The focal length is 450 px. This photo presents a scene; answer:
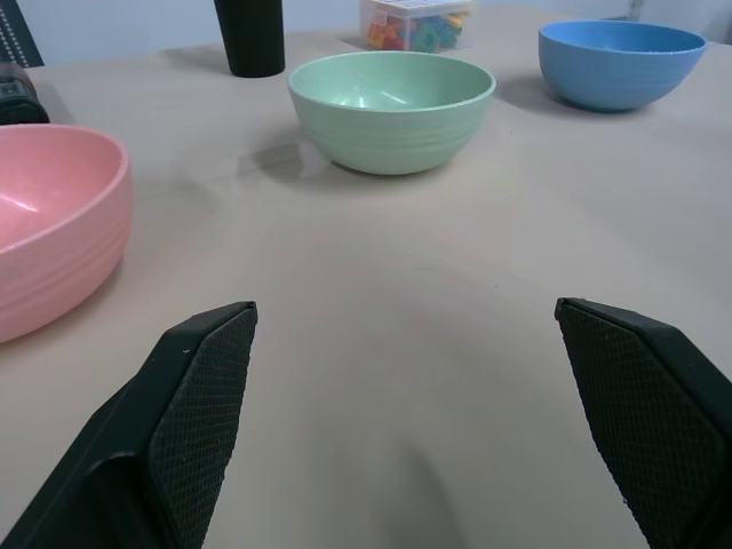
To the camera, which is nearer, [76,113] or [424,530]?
[424,530]

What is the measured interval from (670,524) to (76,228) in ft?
0.649

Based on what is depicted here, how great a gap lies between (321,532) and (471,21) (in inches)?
24.72

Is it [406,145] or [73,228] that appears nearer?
[73,228]

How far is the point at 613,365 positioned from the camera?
0.080m

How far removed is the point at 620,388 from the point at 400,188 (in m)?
0.243

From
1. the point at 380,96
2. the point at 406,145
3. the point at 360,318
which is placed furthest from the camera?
the point at 380,96

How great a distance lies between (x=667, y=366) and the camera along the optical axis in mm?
67

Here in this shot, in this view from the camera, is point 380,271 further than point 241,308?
Yes

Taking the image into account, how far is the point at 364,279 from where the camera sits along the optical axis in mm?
233

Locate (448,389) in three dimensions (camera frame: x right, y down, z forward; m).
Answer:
(0.032, 0.043, 0.174)

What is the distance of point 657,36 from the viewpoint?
0.411 meters

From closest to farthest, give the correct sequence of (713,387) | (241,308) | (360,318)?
(713,387) → (241,308) → (360,318)

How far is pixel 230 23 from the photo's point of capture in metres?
0.481

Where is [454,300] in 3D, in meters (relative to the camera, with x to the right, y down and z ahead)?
(0.043, 0.011, 0.217)

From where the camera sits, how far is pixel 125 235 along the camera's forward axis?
0.214 meters

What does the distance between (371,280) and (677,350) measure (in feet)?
0.554

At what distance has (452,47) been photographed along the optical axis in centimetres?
59.2

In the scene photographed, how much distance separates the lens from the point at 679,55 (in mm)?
342

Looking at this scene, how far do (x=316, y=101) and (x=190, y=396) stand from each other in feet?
0.774

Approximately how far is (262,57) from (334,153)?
28.4cm

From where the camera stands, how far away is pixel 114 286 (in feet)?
0.762

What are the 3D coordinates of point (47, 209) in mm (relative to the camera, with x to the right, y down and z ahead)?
(-185, -39, 262)
